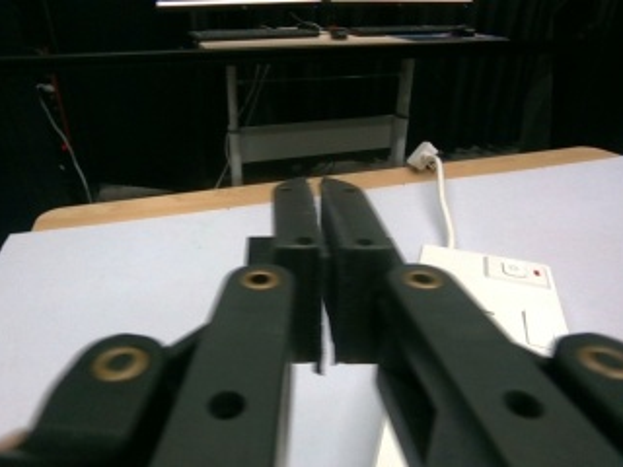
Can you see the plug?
Yes.
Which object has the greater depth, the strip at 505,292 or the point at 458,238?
I think the point at 458,238.
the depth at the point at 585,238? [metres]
It's about 0.403 m away.
